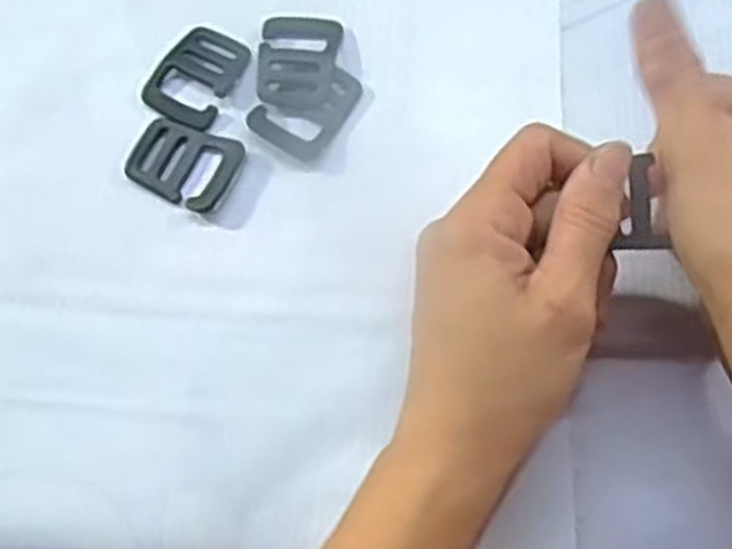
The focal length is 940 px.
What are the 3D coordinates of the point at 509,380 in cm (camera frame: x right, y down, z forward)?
(4.3, 3.2, 28.0)

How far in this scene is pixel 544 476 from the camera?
32.9 centimetres

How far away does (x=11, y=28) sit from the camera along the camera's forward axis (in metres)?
0.41

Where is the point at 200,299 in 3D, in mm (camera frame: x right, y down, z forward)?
(-62, 9, 362)

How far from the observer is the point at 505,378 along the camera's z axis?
0.28 meters

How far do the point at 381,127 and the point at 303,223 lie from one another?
5.1 centimetres

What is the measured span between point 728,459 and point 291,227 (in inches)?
7.20

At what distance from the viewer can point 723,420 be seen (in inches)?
12.88

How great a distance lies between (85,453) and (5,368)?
46mm

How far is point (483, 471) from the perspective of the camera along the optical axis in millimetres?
282

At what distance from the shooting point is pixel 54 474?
13.66 inches

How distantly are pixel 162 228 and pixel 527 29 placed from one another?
17.0 cm

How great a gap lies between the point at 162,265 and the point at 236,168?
0.05 meters

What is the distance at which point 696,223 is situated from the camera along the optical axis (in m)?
0.28

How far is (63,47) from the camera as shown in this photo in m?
0.40

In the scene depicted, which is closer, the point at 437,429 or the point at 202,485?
the point at 437,429

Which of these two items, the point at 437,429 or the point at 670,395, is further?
the point at 670,395

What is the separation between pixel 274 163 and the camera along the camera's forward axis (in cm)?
37.8

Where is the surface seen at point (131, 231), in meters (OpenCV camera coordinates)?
(-0.090, -0.017, 0.371)

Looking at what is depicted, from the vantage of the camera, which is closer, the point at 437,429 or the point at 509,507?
the point at 437,429

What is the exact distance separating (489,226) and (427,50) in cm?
12.7
